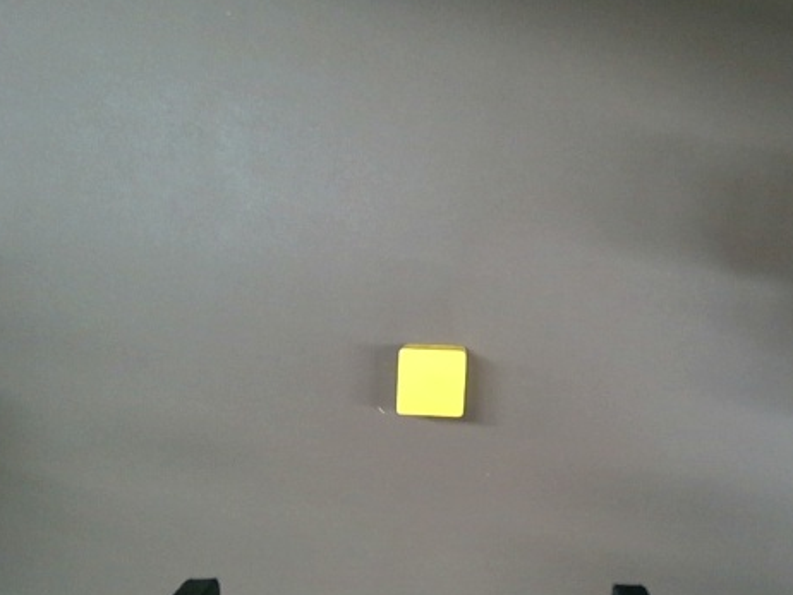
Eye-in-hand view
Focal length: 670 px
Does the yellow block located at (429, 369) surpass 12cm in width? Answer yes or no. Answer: No
